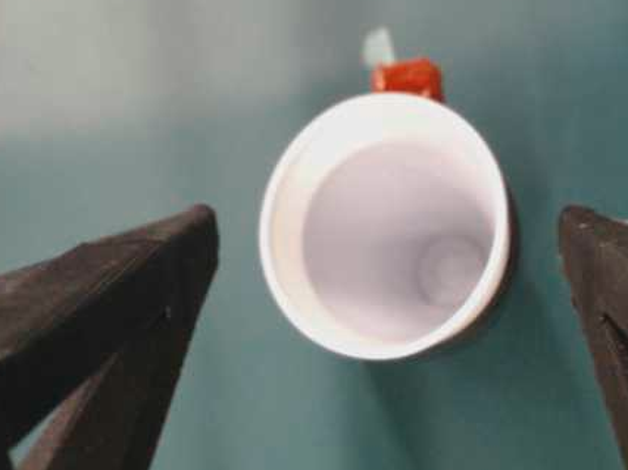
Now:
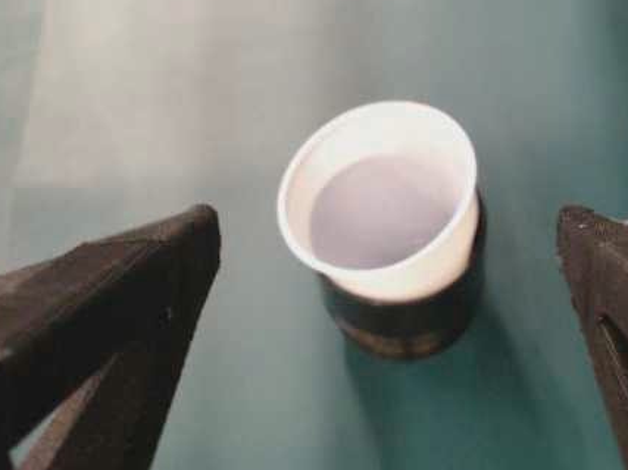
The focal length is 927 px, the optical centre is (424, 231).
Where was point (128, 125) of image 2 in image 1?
[68, 61]
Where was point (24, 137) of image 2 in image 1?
out of view
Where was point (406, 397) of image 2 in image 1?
[435, 396]
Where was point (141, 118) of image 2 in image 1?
[82, 50]
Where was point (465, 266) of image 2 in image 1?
[493, 284]
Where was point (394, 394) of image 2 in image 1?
[421, 393]
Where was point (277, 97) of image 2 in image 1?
[242, 8]
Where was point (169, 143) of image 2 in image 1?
[121, 83]
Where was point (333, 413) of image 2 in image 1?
[354, 420]
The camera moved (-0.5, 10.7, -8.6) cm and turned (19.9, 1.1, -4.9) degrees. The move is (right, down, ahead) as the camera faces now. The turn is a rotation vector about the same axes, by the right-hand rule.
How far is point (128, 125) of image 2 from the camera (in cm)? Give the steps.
In image 1: (68, 61)
Lens distortion: small
Without the rotation = (68, 61) rotated by (-19.9, -1.1, 4.9) degrees = (52, 355)
Disparity in y = 355 − 125 = 230 px
Pixels from centre = 355 − 231 = 124 px
Depth = (focal length × move down − pixels from centre × move ahead) / disparity = (927 × 10.7 − 124 × (-8.6)) / 230 = (9918.9 − (-1066.4)) / 230 = 10985.3 / 230 = 47.8 cm
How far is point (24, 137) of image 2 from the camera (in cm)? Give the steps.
In image 1: out of view, so can't triangulate
Estimated depth ≈ 47.6 cm
